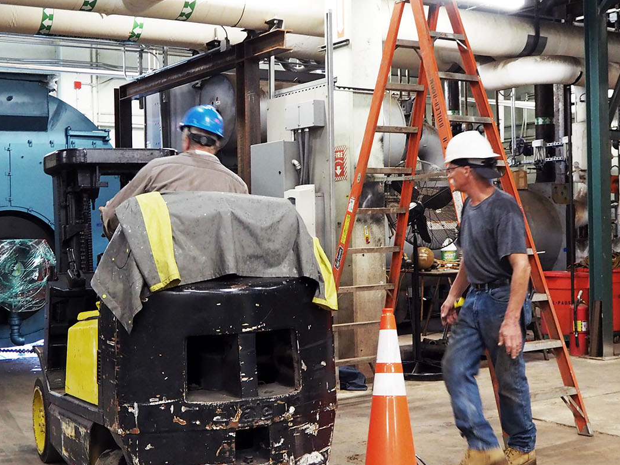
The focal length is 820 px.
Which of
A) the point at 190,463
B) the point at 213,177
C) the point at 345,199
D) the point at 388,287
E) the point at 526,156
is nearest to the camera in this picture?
the point at 190,463

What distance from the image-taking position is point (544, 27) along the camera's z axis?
408 inches

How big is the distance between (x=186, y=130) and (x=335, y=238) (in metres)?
2.76

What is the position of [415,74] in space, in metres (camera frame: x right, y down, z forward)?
(1.61, -2.45, 13.02)

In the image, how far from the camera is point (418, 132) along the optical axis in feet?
19.4

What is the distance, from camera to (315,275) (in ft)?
11.3

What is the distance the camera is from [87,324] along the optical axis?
3.80 meters

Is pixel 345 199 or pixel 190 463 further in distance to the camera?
pixel 345 199

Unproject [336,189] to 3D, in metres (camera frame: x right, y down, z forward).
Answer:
(0.21, -0.36, 6.89)

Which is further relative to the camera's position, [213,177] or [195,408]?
[213,177]

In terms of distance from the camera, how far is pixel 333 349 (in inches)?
139

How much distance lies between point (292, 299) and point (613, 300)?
6.56m

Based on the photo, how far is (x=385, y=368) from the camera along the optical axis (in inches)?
145

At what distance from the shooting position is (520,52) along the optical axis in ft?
33.4

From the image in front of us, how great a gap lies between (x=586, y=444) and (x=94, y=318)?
297cm

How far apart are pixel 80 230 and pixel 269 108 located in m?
3.05

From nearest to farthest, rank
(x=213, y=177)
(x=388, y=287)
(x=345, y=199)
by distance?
(x=213, y=177)
(x=388, y=287)
(x=345, y=199)

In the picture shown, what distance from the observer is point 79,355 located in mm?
3804

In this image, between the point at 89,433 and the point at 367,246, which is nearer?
the point at 89,433

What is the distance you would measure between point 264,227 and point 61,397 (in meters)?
1.51

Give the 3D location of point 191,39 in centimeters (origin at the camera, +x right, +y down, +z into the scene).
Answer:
(-126, -204, 856)

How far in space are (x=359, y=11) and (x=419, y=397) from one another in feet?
10.6

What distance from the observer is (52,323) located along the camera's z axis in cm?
450
